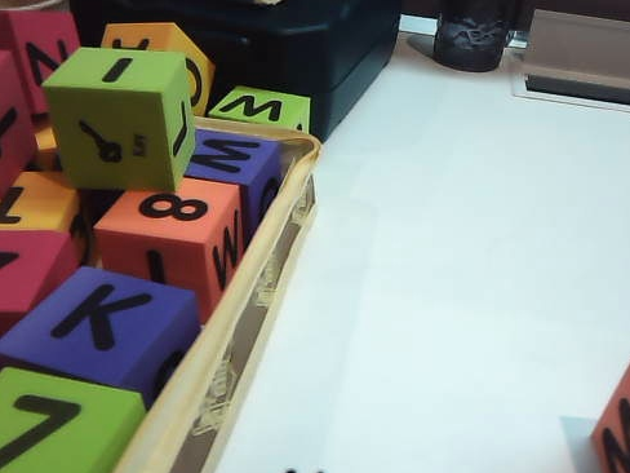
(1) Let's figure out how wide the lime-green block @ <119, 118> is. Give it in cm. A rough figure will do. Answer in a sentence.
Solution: The width of the lime-green block @ <119, 118> is 7 centimetres.
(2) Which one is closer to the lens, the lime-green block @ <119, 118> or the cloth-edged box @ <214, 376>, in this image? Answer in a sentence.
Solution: When the lime-green block @ <119, 118> and the cloth-edged box @ <214, 376> are compared by distance to the camera, the closer is the cloth-edged box.
